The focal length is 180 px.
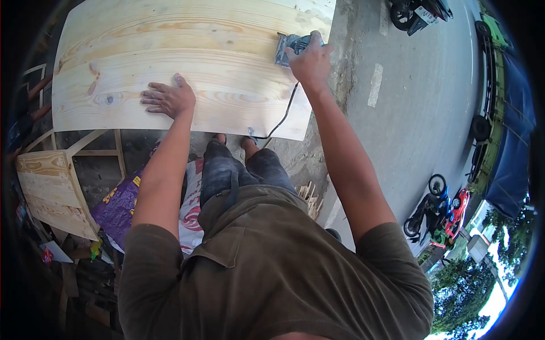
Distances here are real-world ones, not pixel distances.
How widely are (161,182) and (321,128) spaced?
1.080 feet

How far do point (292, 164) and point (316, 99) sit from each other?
120.4 centimetres

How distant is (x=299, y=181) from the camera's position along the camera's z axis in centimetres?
164.0

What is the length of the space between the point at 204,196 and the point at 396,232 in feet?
1.67

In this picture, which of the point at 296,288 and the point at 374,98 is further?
the point at 374,98

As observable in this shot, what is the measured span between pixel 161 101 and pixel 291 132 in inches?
17.13

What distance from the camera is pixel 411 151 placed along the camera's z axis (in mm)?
1972

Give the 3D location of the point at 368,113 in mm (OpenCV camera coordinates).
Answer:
(915, -545, 1471)

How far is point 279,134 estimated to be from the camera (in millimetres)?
583

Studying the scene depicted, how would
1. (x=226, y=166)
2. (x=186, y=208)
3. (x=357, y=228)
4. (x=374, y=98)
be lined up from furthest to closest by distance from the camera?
1. (x=374, y=98)
2. (x=186, y=208)
3. (x=226, y=166)
4. (x=357, y=228)

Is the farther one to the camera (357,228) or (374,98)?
(374,98)

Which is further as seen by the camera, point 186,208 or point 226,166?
point 186,208

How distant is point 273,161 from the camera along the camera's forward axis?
0.81 meters

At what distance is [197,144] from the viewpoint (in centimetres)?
122.7

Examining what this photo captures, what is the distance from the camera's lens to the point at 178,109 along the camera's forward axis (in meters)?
0.41

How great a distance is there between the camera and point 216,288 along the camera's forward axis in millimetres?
162

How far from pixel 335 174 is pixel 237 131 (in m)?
0.35

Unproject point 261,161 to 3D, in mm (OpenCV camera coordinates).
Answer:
(-62, -33, 798)

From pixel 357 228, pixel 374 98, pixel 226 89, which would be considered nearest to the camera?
pixel 357 228

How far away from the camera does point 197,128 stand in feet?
1.63

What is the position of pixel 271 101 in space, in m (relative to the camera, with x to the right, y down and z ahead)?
(-0.010, -0.214, 0.525)

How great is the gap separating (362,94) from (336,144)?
142.2 centimetres

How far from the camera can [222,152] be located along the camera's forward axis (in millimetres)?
729
